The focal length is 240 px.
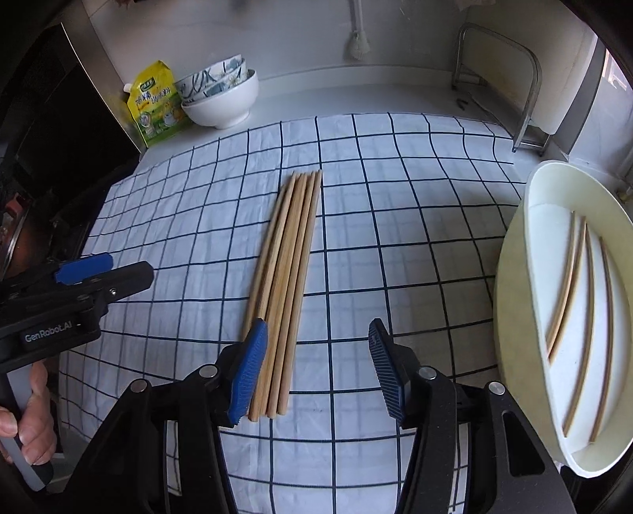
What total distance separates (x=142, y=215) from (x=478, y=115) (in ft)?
1.831

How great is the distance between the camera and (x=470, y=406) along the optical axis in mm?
60

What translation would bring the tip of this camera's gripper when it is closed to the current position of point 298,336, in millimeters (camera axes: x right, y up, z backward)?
(-16, -15, -54)

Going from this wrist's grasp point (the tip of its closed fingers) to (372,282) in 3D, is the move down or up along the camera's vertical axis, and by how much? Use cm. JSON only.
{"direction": "up", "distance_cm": 2.6}

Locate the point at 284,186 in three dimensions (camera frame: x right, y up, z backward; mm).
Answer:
(-35, 89, -247)

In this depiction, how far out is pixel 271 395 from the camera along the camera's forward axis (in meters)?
0.162

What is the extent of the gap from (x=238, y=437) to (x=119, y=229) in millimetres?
339

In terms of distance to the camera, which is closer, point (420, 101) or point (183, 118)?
point (420, 101)

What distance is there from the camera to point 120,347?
198 millimetres

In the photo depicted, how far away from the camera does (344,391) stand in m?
0.161

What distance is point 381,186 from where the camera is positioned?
9.26 inches

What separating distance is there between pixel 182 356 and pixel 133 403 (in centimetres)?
15.4

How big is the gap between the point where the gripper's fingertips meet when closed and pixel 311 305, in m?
0.065

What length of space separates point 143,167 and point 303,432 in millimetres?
512

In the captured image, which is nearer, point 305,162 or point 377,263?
point 377,263

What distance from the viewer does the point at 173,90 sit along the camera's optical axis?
31.3 centimetres

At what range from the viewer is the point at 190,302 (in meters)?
0.209

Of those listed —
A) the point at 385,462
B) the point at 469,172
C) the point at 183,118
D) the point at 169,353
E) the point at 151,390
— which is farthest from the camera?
the point at 183,118

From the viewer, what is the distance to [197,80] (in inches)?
9.09

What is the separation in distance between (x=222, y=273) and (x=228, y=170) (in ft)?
0.484

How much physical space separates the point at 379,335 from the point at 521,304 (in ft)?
0.300

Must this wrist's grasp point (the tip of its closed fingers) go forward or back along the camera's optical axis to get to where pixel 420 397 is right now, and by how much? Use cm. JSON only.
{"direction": "back", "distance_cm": 6.2}

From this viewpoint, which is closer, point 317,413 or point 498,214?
point 317,413

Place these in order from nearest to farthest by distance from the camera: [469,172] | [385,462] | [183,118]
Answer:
[385,462]
[469,172]
[183,118]

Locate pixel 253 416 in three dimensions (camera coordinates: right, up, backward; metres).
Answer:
(-0.047, -0.108, -0.151)

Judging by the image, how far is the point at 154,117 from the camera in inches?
13.42

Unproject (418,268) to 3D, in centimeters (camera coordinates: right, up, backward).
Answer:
(8.5, 0.1, -19.3)
